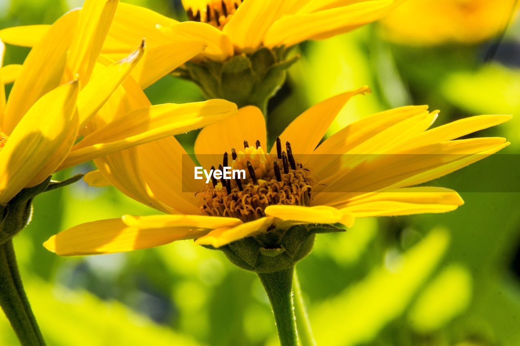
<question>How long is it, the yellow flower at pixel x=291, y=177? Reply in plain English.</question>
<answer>The longest measurement of the yellow flower at pixel x=291, y=177 is around 6.7 centimeters.</answer>
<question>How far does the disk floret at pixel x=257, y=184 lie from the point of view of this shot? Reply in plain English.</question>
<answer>The range from the camera to the disk floret at pixel x=257, y=184 is 16.5 centimeters.</answer>
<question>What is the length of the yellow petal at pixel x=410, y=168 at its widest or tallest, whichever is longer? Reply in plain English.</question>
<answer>The maximum extent of the yellow petal at pixel x=410, y=168 is roughly 2.6 centimeters.</answer>
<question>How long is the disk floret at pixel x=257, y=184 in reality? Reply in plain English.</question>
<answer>The span of the disk floret at pixel x=257, y=184 along its longest direction is 1.7 centimeters.</answer>
